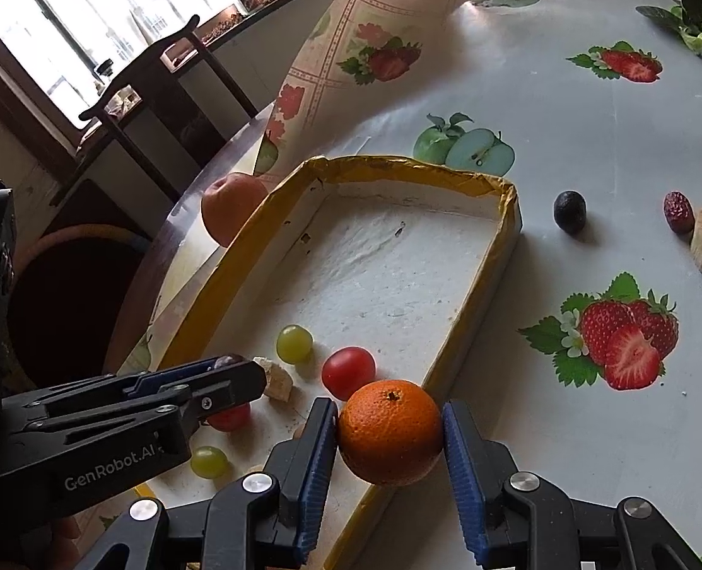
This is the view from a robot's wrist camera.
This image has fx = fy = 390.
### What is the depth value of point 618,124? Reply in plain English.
The depth at point 618,124 is 23.3 cm.

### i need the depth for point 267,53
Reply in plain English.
Along the camera's viewing axis, point 267,53 is 112.9 cm out.

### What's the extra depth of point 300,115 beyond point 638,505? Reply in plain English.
Measured from the camera, point 300,115 sits behind point 638,505 by 34.8 cm.

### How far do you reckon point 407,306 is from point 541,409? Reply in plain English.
The direct distance between point 407,306 and point 541,409 works out to 10.8 cm.

